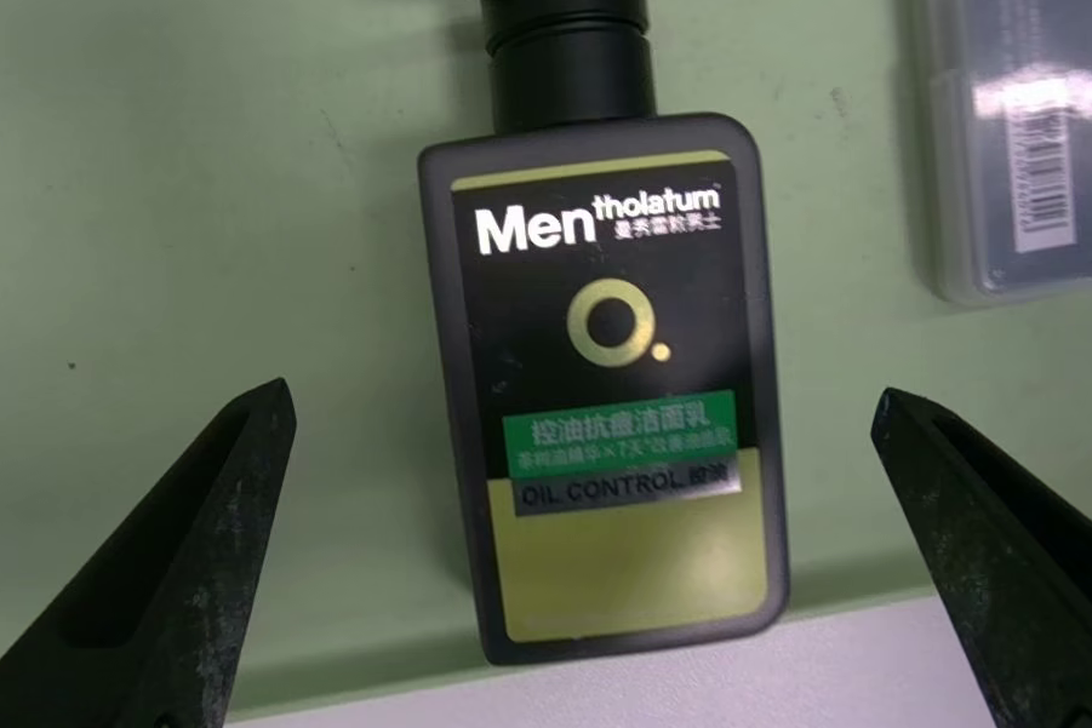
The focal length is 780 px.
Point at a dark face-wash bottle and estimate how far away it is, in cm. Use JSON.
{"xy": [595, 211], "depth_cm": 14.0}
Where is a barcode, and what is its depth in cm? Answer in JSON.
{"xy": [1036, 120], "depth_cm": 16.1}
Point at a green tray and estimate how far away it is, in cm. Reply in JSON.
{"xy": [83, 207], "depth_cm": 17.1}
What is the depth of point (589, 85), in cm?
14.0
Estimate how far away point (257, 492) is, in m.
0.108
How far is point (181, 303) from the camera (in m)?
0.175
